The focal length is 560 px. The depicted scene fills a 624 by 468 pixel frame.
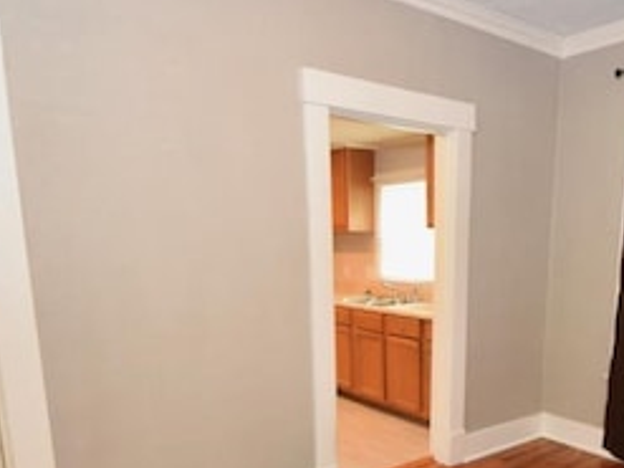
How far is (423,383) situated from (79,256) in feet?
8.54

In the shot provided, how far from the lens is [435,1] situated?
3.17 m

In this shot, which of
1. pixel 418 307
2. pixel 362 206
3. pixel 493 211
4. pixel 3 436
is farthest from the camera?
pixel 362 206

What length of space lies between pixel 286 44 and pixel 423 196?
2844mm

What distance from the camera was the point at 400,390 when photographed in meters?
4.34

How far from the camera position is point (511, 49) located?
3489mm

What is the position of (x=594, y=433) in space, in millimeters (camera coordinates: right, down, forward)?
(1911, 1331, 3297)

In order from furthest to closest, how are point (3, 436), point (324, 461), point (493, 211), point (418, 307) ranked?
point (418, 307) → point (493, 211) → point (324, 461) → point (3, 436)

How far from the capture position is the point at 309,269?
9.26 ft

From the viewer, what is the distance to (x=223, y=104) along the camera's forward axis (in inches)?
105

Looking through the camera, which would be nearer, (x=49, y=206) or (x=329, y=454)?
(x=49, y=206)

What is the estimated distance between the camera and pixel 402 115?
305cm

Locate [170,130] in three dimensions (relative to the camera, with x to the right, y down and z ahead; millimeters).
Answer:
(-502, -365, 2574)

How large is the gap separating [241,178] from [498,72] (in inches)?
68.8

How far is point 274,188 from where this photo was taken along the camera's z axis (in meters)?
2.75

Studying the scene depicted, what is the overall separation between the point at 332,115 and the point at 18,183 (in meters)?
1.35

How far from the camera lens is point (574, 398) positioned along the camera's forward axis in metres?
3.46

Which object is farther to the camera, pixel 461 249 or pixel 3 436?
pixel 461 249

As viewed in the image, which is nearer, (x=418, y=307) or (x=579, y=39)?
(x=579, y=39)

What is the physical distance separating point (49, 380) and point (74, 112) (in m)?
0.99

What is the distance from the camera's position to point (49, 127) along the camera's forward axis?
2.39 m

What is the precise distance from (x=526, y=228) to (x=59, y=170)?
2.58m

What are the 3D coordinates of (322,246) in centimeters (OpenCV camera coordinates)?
(9, 9, 283)
